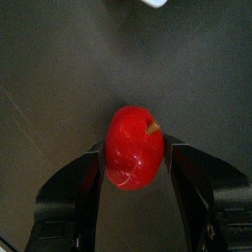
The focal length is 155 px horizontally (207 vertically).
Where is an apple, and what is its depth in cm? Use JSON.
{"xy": [135, 148], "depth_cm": 12.0}
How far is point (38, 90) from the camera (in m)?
0.169
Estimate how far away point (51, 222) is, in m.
0.070
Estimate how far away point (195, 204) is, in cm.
10.6
